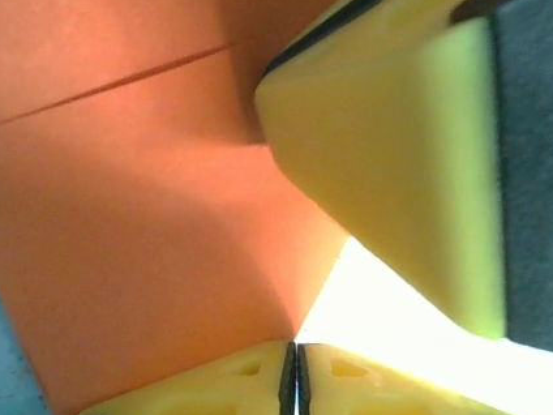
Point (76,166) is how far from the camera (cm)?
Estimated at 6.3 cm.
From the viewpoint of this shot, is point (140,59) under 15 cm away?
yes
What's the distance to point (369,274) from the camera position (cm)?
Point (369,274) sits about 10.5 cm away.
Find the depth of point (424,398). Answer in cm.
Somewhere near 7.0 cm.
Say whether point (367,285) sits closer to the lens than point (208,389) does.
no
